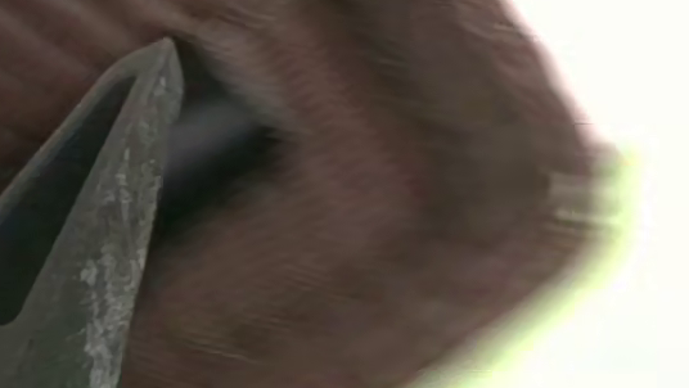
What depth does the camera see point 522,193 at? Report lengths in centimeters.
25.3 cm
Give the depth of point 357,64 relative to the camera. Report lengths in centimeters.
33.2 cm
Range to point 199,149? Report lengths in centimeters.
31.1 cm
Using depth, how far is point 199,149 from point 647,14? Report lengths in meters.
0.188 m
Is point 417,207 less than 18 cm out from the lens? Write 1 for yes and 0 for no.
0
